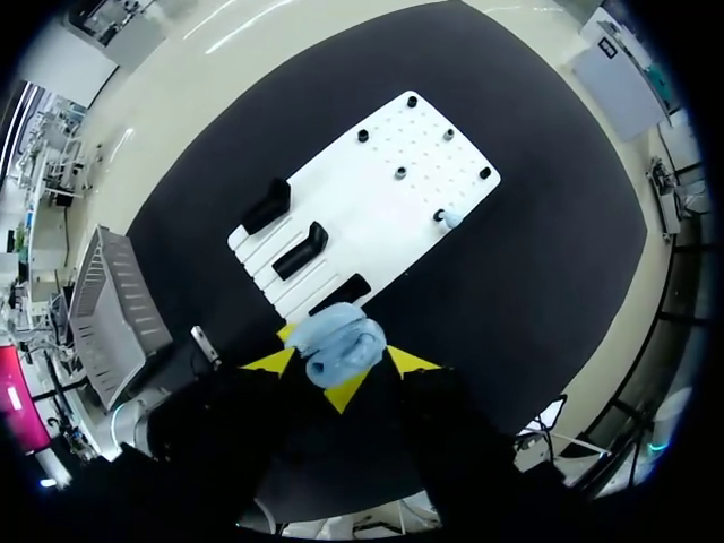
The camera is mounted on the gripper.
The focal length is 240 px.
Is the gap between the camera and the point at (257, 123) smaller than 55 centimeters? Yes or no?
yes
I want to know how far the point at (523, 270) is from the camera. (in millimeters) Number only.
230
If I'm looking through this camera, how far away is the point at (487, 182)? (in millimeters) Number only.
230
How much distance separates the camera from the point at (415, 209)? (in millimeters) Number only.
239
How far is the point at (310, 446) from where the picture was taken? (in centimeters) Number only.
25.7
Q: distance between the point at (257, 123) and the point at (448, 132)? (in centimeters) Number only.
24.2
